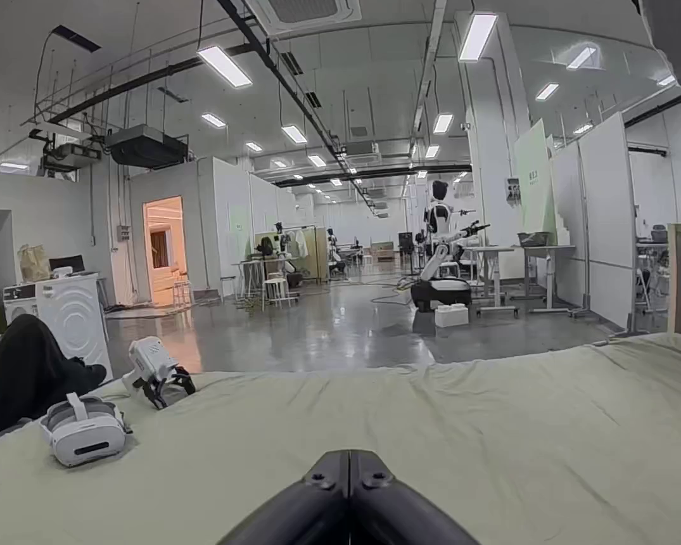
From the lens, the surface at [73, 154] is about 5.88m away.
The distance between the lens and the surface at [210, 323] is 4.87m.
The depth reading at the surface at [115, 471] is 0.51m.
